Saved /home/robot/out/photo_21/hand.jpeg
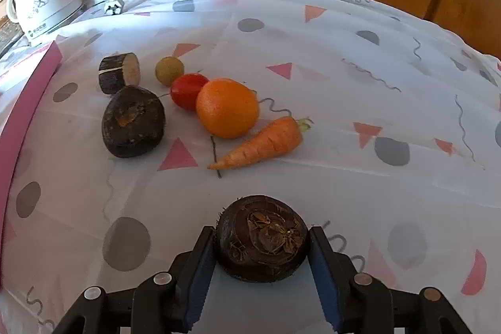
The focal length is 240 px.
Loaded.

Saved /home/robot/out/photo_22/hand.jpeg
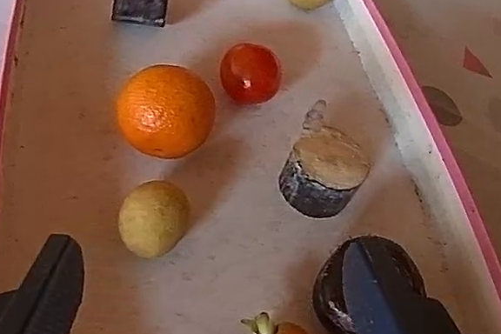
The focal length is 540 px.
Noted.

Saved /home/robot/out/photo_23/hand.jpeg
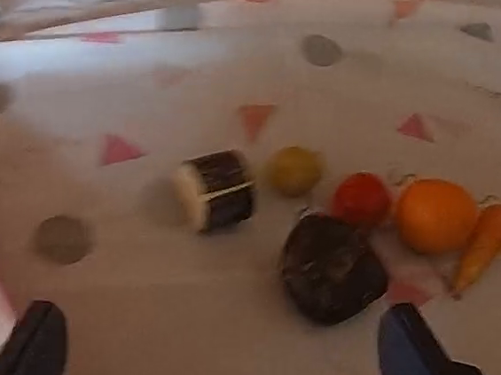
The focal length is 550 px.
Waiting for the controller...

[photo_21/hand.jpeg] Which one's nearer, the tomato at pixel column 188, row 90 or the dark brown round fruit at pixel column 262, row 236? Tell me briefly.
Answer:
Looks like the dark brown round fruit.
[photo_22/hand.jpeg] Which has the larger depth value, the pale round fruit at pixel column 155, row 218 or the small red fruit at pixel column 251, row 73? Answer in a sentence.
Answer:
The small red fruit, it's more distant.
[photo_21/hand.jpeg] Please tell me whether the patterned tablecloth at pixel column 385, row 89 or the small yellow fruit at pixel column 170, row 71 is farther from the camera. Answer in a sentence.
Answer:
The patterned tablecloth sits farther back.
